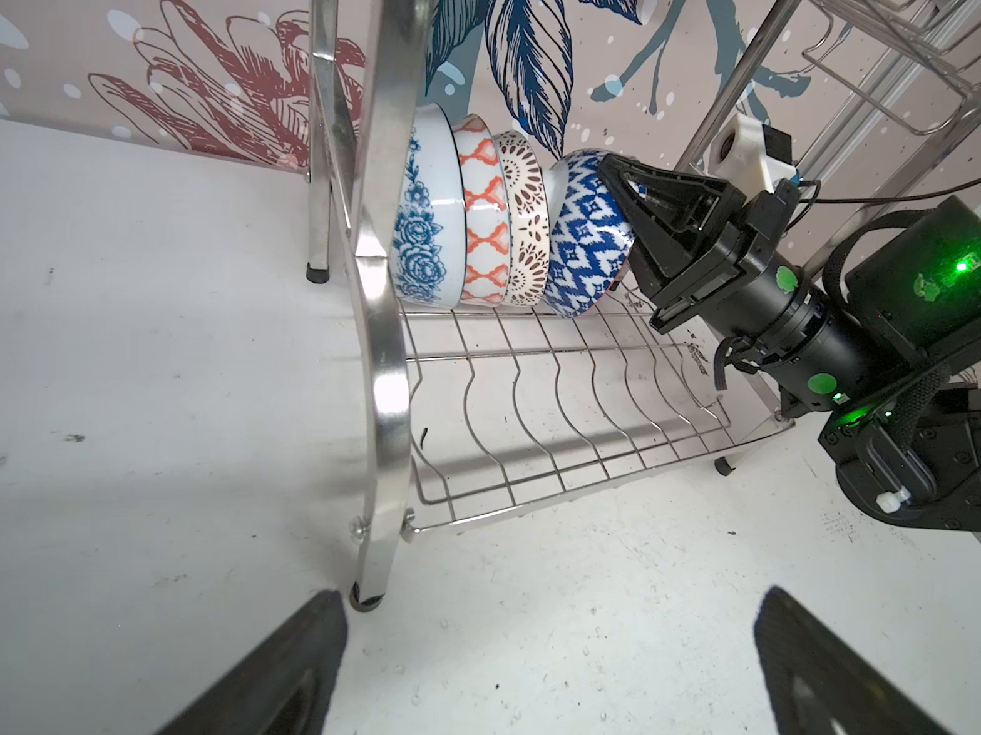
What would it take, sideways and vertically, for the arm to point at the blue bowl @ (590, 233) in cm?
Answer:
2.9 cm right and 4.0 cm up
How far must the end effector travel sideways and vertically to aim directly at the blue-floral bowl @ (427, 261) in cm?
Answer:
6.4 cm left and 3.1 cm up
Fingertips to the dish rack @ (481, 451): how far in cm?
Answer:
roughly 20.8 cm
How far forward of the tool tip is the blue bowl @ (590, 233), along the tool axis in cm?
Answer:
roughly 20.5 cm
